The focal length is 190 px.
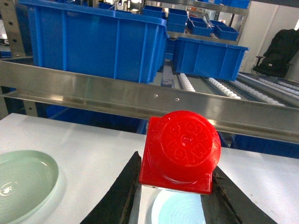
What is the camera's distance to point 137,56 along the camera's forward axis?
0.464 m

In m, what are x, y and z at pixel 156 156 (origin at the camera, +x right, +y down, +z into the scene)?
(0.001, 0.016, 0.073)

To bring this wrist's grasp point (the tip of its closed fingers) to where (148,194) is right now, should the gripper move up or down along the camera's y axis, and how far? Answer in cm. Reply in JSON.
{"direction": "down", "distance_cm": 15.0}

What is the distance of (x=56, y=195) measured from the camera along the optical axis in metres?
0.373

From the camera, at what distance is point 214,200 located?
0.075 metres

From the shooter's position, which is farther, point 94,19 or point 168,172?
point 94,19

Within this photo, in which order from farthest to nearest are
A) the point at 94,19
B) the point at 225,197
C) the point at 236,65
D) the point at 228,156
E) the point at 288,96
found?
1. the point at 236,65
2. the point at 288,96
3. the point at 228,156
4. the point at 94,19
5. the point at 225,197

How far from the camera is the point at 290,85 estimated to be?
116.3 cm

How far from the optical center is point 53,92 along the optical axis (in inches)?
19.96

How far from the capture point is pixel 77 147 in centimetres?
50.5

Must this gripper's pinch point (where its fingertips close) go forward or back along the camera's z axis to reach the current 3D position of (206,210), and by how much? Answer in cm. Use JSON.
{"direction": "back", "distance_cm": 2.0}

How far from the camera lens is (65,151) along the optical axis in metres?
0.484

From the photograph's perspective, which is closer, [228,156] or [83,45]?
[83,45]

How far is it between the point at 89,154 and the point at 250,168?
450mm

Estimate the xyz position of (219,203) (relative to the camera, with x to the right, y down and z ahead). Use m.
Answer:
(0.026, 0.034, 0.071)

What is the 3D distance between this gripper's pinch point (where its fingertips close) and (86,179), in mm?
374

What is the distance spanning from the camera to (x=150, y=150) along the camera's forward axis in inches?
3.02

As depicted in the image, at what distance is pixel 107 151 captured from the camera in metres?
0.507

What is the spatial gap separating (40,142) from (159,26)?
1.421ft

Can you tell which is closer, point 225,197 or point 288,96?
point 225,197

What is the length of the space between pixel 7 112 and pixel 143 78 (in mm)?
563

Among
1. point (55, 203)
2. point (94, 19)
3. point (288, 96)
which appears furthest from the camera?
point (288, 96)

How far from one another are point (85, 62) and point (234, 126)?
441 millimetres

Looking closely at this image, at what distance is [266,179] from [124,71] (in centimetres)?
48.1

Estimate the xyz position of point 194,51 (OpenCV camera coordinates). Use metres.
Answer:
(0.205, -0.311, 0.895)

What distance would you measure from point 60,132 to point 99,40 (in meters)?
0.291

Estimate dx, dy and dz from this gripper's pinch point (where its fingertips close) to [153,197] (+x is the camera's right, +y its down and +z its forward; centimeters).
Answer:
(-0.6, 15.4, 30.1)
